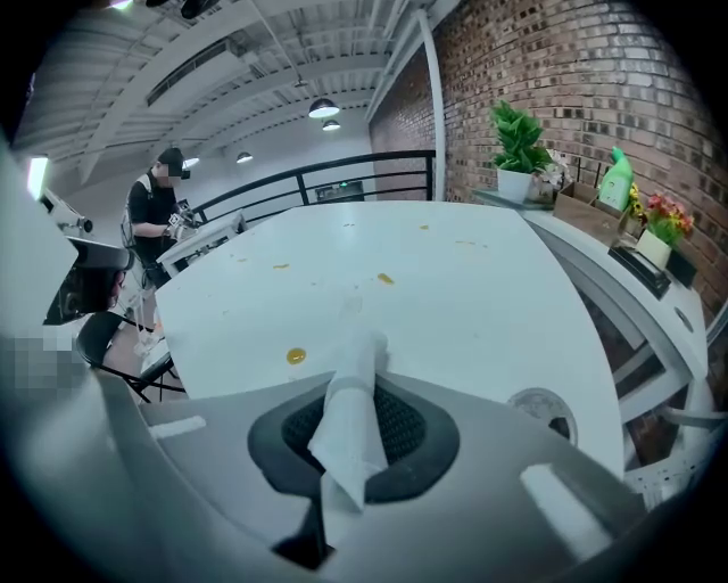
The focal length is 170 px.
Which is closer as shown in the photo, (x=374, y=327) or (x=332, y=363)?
(x=332, y=363)

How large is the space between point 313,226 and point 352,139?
650.2 centimetres

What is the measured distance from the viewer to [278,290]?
0.674ft

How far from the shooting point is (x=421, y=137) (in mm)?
1799

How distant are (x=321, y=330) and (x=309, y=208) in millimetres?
569

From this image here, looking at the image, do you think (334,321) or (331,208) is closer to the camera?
(334,321)

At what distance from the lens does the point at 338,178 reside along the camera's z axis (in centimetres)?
544.3

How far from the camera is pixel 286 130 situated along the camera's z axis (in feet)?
13.596

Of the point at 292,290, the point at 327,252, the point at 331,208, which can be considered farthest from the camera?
the point at 331,208

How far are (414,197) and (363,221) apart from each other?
9.139 ft

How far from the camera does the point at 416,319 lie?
141mm

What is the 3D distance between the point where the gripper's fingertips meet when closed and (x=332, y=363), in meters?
0.021

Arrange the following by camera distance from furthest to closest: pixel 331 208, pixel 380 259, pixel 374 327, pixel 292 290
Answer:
pixel 331 208, pixel 380 259, pixel 292 290, pixel 374 327

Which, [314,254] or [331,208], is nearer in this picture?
[314,254]

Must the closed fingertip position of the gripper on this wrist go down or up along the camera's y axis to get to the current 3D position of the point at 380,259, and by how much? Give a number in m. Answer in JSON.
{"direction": "up", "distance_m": 0.085}

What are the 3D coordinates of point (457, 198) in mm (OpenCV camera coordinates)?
(992, -844, 1477)

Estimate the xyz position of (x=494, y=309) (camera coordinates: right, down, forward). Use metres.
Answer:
(0.124, 0.025, 0.132)

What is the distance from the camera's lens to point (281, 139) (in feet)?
14.076

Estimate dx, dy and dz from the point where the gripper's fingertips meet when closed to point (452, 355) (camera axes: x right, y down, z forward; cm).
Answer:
(7.4, 0.0, 0.2)

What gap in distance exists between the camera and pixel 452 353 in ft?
0.362

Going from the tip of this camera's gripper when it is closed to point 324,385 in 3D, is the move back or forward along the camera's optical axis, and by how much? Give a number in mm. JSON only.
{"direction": "back", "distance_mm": 23}

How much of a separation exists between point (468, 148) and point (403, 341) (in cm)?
179.2

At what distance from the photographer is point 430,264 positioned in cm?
20.0

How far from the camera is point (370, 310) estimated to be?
6.20 inches

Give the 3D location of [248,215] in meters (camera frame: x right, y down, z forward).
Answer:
(-3.701, -2.220, 4.881)

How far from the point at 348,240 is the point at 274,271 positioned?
5.25 inches

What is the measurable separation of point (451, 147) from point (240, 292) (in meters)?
2.046
